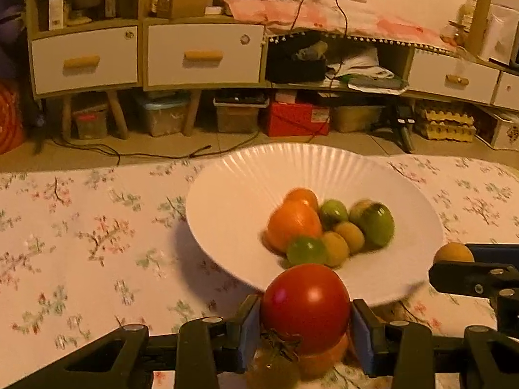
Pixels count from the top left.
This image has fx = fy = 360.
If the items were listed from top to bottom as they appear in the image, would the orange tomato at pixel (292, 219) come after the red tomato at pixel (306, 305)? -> No.
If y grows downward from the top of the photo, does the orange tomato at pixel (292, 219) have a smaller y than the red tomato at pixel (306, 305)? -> Yes.
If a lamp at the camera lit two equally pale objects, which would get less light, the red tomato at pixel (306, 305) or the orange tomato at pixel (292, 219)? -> The orange tomato.
